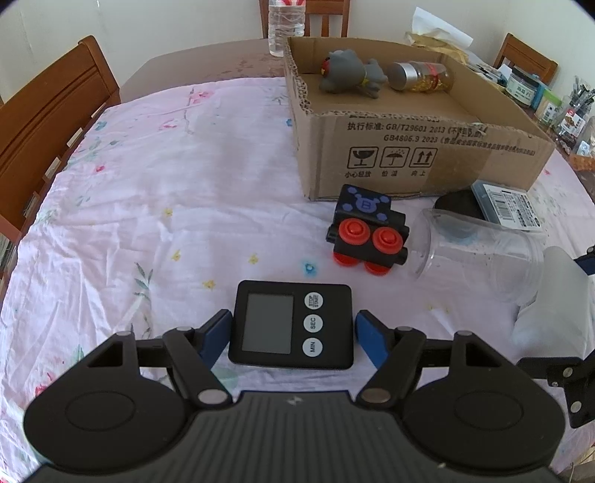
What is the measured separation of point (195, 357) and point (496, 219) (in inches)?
8.84

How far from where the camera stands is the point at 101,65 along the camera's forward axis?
0.35 meters

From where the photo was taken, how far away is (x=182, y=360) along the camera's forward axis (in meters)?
0.07

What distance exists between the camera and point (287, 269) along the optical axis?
177mm

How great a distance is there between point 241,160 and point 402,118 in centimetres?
14.2

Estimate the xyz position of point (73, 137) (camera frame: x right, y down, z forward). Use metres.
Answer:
(-0.393, -0.200, 0.344)

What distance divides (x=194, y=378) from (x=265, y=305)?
0.09 meters

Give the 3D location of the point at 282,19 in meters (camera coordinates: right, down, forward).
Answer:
(-0.021, -0.392, 0.351)

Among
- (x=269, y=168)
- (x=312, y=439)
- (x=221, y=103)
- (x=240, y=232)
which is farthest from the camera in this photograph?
(x=221, y=103)

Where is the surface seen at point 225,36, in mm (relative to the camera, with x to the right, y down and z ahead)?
(-310, -952, 936)

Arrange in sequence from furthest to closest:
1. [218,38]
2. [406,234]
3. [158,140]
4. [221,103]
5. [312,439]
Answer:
1. [218,38]
2. [221,103]
3. [158,140]
4. [406,234]
5. [312,439]

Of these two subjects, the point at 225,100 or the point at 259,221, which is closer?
the point at 259,221

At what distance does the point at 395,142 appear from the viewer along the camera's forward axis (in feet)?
0.54

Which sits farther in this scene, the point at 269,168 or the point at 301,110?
the point at 269,168

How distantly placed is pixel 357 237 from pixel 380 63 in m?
0.32

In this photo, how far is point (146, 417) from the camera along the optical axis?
47mm

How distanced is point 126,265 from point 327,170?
0.518 feet

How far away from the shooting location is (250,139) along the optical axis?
251 mm

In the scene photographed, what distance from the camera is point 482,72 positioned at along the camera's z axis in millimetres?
451

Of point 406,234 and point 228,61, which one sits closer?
point 406,234

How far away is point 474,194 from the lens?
0.20m

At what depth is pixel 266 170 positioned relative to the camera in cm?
22.6

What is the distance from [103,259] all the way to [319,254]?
0.532 ft
